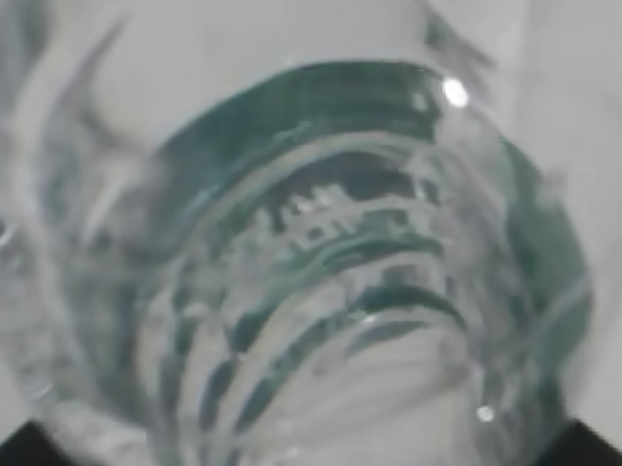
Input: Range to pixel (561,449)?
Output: about 9.0 cm
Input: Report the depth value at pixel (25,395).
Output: about 22.4 cm
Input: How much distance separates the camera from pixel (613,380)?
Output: about 39.7 cm
